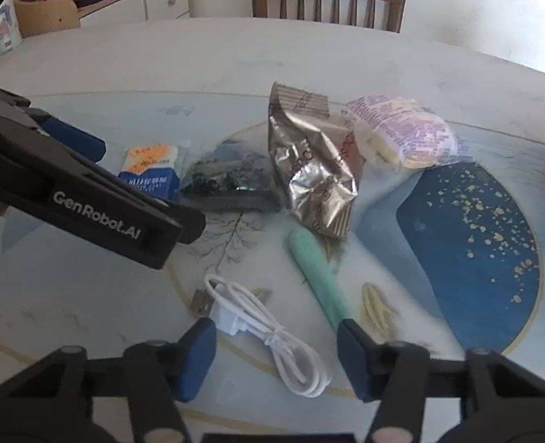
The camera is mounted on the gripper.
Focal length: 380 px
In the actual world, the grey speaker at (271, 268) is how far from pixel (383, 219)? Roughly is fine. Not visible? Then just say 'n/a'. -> n/a
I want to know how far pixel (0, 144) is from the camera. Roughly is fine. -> approx. 101mm
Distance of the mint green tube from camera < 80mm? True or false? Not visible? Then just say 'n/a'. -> false
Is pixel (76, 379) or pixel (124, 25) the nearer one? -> pixel (76, 379)
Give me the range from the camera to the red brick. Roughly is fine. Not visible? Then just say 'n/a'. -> n/a
